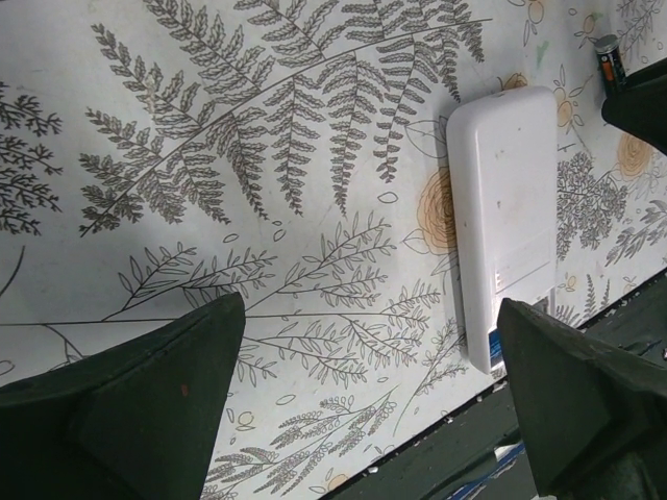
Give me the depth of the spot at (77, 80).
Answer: Around 12.1 cm.
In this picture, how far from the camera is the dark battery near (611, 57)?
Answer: Approximately 20.7 cm.
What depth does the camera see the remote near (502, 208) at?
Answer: Approximately 18.2 cm.
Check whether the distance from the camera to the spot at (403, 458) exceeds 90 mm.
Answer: yes
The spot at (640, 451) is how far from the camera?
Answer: Depth: 6.6 cm.
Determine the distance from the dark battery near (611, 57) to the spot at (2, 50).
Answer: My estimate is 23.8 cm.
